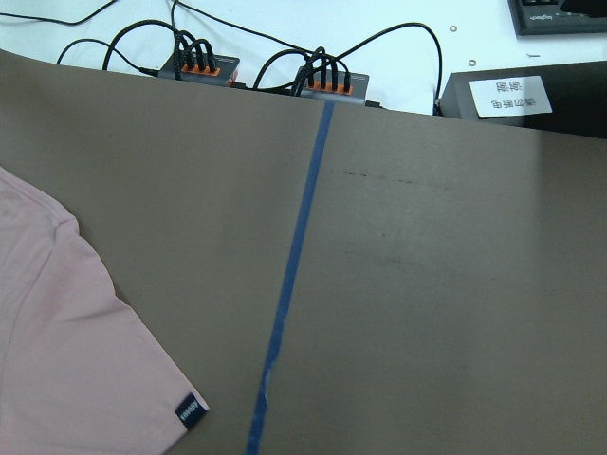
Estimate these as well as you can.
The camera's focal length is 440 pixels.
the surface at (231, 393) or the surface at (116, 169) nearer to camera
Answer: The surface at (231, 393)
What's farther from the viewpoint: the surface at (409, 394) or the surface at (343, 39)?
Answer: The surface at (343, 39)
Which of the surface at (313, 123) and the surface at (223, 365) is the camera farther from?
Answer: The surface at (313, 123)
